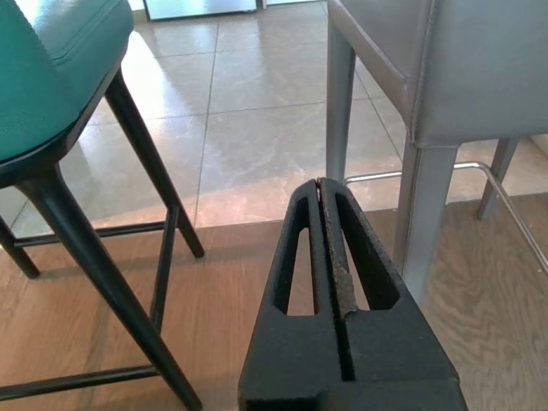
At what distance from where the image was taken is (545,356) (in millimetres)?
740

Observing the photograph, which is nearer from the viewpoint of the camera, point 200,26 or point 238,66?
point 238,66

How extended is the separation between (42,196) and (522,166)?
1.190 metres

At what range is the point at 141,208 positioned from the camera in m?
1.146

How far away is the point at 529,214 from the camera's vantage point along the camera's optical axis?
1.002 meters

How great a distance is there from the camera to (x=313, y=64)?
1747mm

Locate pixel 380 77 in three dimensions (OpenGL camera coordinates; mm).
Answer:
(116, 139, -435)

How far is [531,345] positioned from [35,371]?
3.176ft

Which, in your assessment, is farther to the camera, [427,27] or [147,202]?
[147,202]

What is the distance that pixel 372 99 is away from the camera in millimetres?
1495

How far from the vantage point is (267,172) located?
48.35 inches

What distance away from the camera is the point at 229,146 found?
1.354 meters

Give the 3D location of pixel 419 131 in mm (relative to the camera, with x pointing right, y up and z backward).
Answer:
(128, 65, -353)

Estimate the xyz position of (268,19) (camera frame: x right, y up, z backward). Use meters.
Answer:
(-0.029, 1.015, -2.213)

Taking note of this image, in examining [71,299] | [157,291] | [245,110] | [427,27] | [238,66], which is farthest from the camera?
[238,66]

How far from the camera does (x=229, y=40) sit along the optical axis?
2045 mm

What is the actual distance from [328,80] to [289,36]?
1.426 metres

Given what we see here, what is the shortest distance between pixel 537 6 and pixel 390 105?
1.222m

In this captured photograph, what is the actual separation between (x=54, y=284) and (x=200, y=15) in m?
1.885

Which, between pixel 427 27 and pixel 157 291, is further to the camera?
pixel 157 291

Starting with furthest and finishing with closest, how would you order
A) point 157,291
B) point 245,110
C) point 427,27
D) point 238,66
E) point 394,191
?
point 238,66 → point 245,110 → point 394,191 → point 157,291 → point 427,27

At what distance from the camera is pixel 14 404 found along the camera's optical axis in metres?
0.769

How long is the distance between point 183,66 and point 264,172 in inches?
35.85
